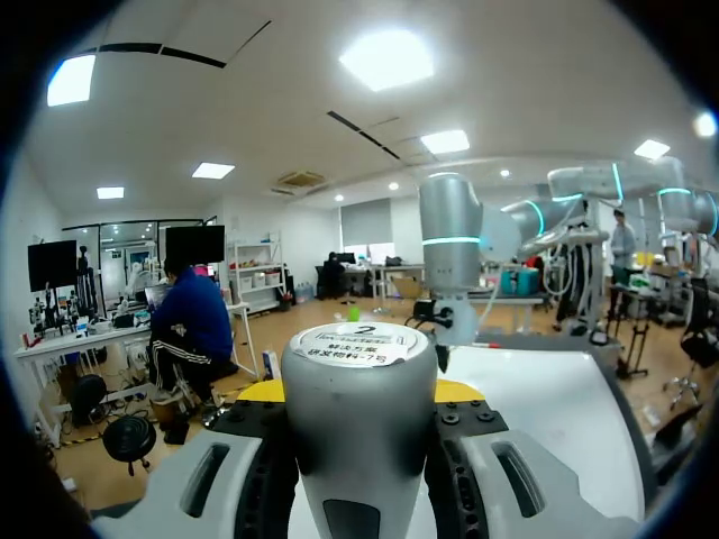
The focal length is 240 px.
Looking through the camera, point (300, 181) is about 13.7 ft away.
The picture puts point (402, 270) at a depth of 17.4 ft.
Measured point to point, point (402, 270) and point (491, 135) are 11.3 ft apart.
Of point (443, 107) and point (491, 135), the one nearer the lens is point (443, 107).
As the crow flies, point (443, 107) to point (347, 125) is 3.7 ft.
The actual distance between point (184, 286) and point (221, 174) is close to 9.4 ft.
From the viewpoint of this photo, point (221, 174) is 10.1 ft away.
